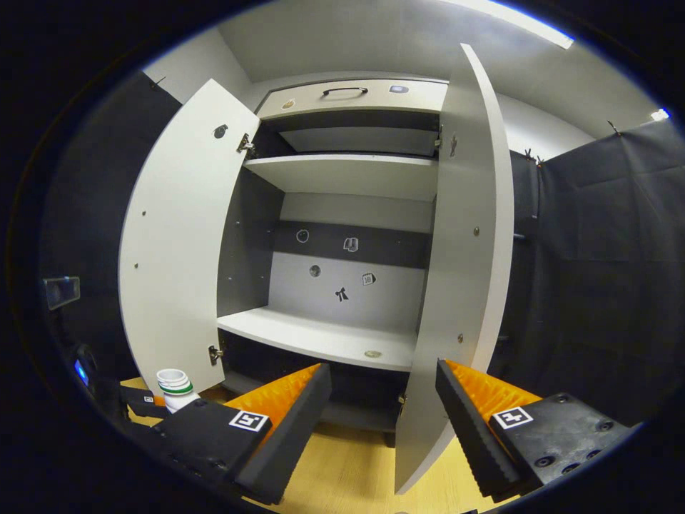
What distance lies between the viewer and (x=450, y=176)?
0.909ft

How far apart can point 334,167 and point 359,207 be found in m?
0.207

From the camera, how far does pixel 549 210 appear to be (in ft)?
2.473

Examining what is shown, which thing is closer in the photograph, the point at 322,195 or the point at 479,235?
the point at 479,235

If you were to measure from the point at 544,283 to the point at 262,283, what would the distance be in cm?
117.1

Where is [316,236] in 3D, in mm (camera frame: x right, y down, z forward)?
(-81, -71, 698)

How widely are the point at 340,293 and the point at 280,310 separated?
208 mm

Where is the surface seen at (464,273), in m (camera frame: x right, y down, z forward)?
(0.112, 0.017, 0.188)

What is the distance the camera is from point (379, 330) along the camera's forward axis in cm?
60.8

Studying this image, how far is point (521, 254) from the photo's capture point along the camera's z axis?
0.828m

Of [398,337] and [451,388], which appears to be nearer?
[451,388]

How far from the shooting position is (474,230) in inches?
6.72

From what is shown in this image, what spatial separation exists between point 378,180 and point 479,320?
0.478 meters

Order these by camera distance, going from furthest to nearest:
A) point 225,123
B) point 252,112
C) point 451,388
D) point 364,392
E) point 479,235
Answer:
point 364,392 → point 252,112 → point 225,123 → point 479,235 → point 451,388

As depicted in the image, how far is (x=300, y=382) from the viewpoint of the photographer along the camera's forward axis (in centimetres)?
11.7

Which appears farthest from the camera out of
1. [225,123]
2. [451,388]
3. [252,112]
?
[252,112]

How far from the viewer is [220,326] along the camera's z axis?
19.09 inches

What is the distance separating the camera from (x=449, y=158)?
11.35 inches

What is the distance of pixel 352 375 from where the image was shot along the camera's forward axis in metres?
0.699

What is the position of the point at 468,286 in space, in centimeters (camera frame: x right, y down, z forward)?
(10.6, 2.9, 17.0)

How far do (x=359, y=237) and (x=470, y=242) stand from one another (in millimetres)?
494

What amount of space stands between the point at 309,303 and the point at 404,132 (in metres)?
0.630

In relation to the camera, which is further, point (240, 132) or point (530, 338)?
point (530, 338)
